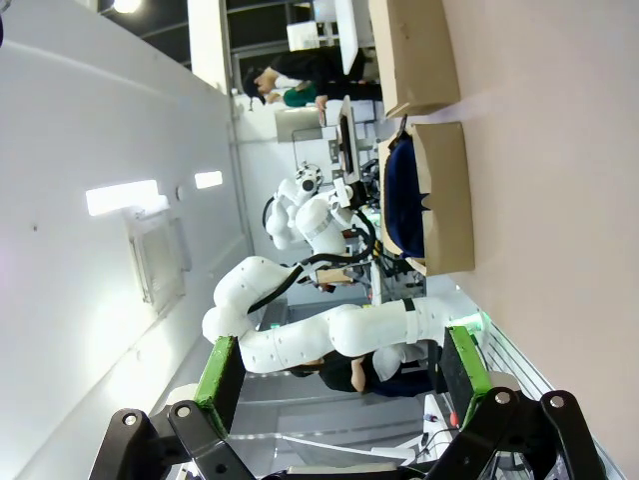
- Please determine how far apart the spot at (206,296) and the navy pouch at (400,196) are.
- 3.60 m.
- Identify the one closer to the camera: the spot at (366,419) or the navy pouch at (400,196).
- The navy pouch at (400,196).
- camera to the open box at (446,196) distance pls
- 0.54 m.
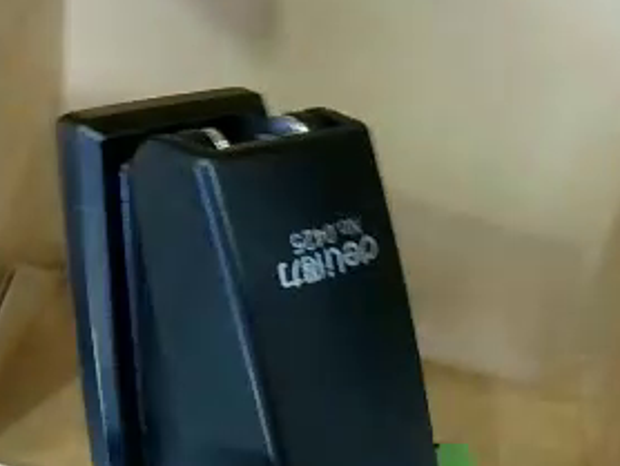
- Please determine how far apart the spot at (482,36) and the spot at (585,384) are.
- 0.13 m.
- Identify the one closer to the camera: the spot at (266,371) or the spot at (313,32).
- The spot at (266,371).
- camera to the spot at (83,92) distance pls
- 0.22 m.
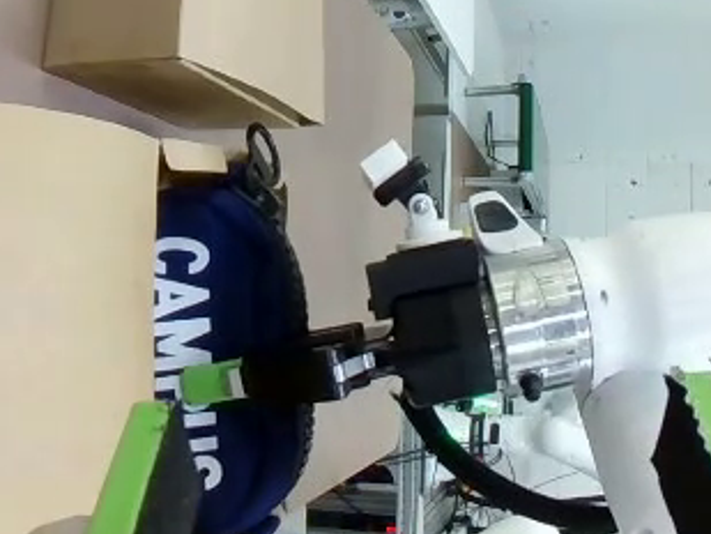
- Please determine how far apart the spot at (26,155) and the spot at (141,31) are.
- 0.12 m.
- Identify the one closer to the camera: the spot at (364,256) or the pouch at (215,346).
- The pouch at (215,346).
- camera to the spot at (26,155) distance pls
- 0.30 m.
